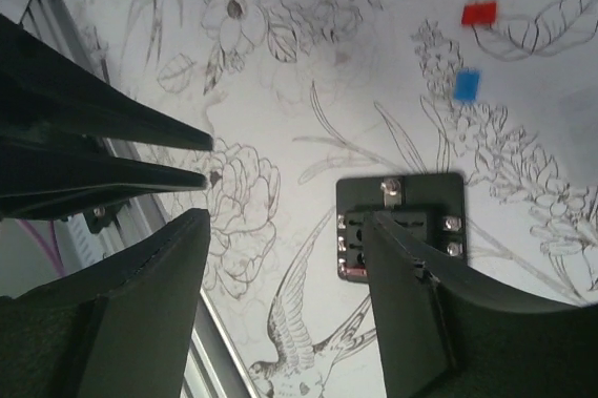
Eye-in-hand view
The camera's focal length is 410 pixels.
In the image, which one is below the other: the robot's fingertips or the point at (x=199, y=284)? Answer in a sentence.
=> The point at (x=199, y=284) appears below the robot's fingertips in the image.
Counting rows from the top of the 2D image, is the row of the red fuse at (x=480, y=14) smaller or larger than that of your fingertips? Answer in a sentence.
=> The row number is smaller for the red fuse at (x=480, y=14).
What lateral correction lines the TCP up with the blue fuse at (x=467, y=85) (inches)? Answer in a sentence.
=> The horizontal offset in the image from the tool tip to the blue fuse at (x=467, y=85) is 4.4 inches to the right.
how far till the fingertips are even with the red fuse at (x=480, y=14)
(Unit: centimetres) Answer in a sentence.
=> The forward offset of the red fuse at (x=480, y=14) from the gripper's fingertips along the gripper's axis is 14.8 centimetres.
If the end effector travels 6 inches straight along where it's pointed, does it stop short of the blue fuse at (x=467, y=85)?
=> no
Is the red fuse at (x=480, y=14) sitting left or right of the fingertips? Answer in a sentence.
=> With respect to the fingers, the red fuse at (x=480, y=14) is located on the right.
